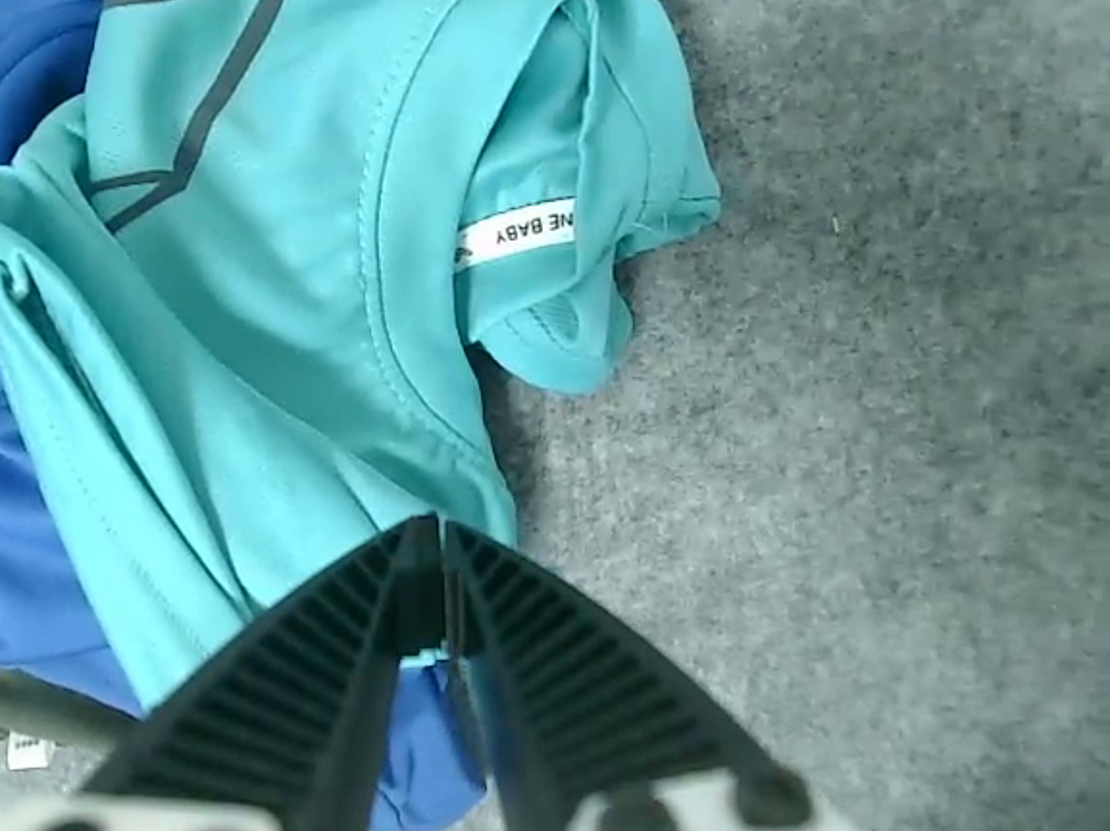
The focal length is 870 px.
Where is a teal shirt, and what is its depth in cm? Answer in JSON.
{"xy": [351, 154], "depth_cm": 18.5}
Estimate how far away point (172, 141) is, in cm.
17.4
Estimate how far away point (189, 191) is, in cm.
17.5
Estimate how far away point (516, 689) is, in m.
0.093
